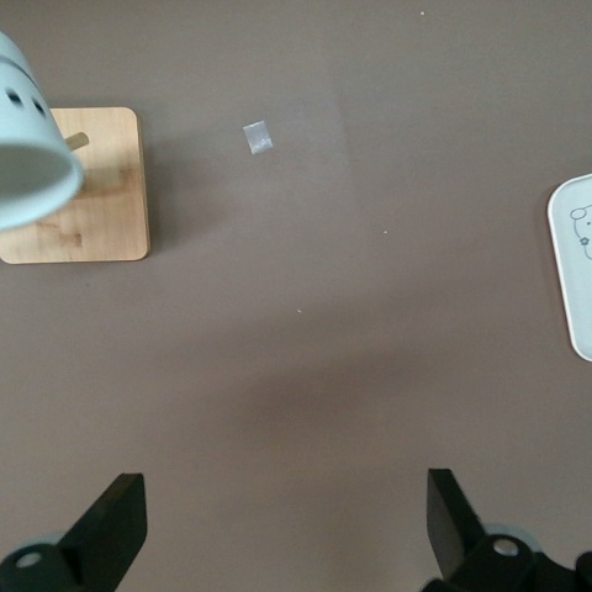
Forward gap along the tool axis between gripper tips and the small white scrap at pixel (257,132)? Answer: 36.7 cm from the fingertips.
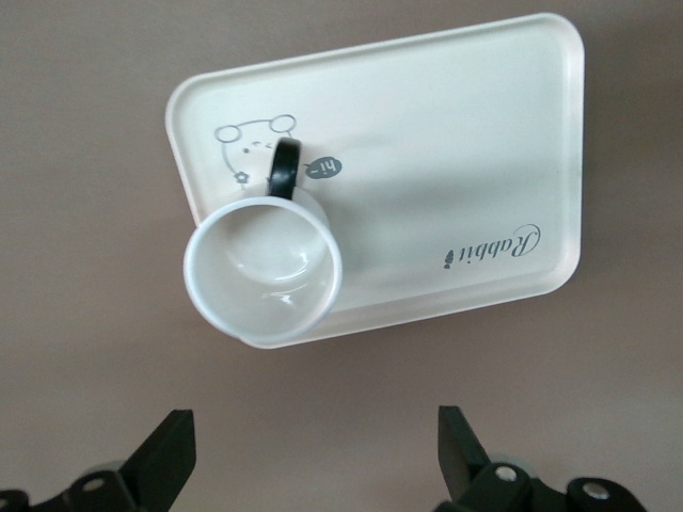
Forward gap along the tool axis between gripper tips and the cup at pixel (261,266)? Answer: 18.0 cm from the fingertips.
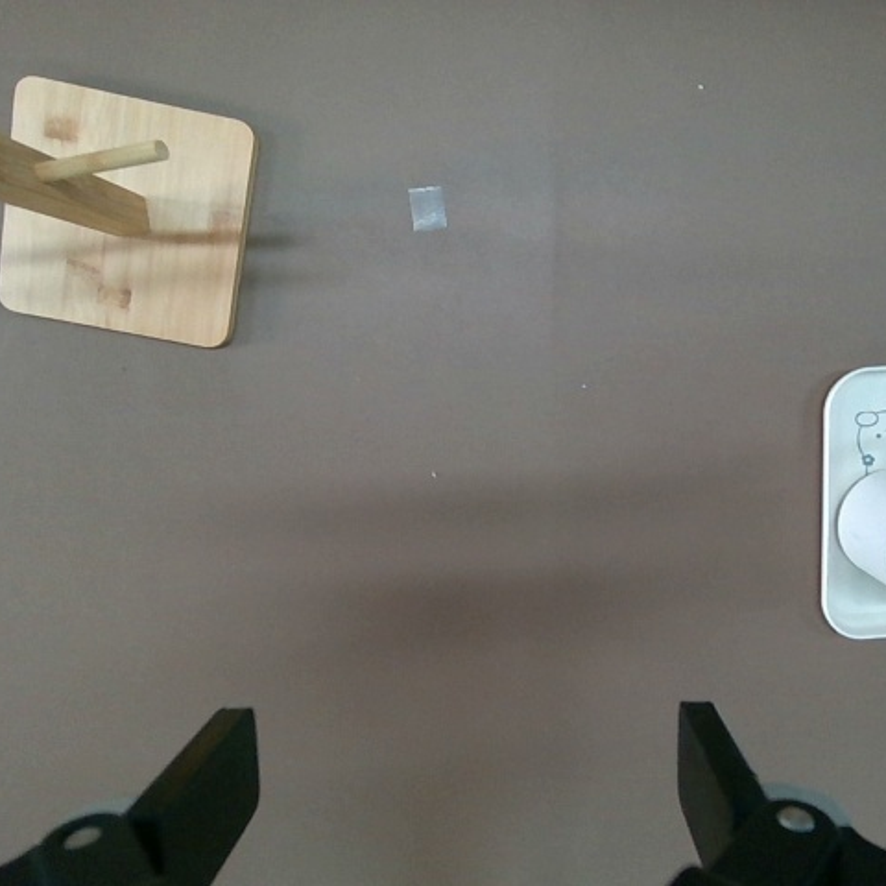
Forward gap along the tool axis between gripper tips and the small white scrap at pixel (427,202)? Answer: 36.9 cm from the fingertips.
